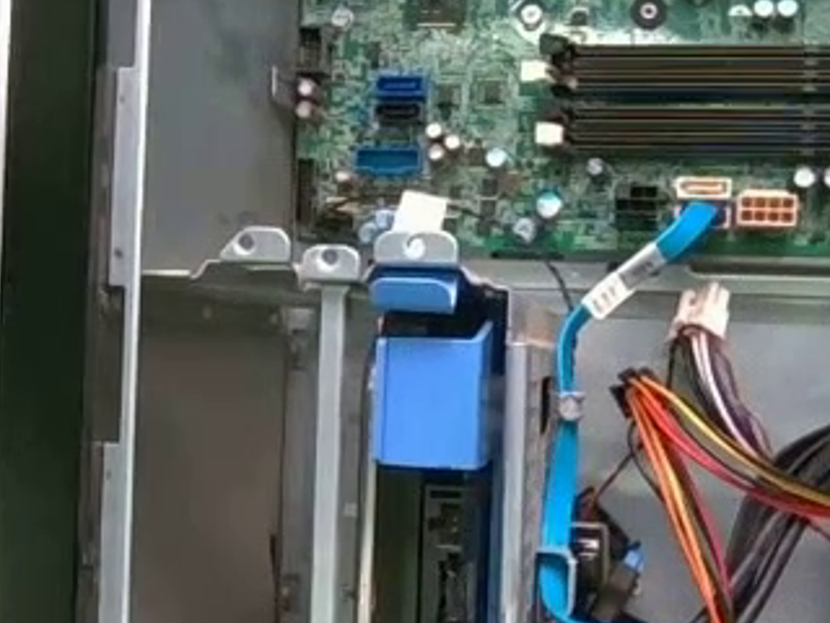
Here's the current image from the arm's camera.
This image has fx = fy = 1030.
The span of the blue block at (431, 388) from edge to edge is 0.024 m.
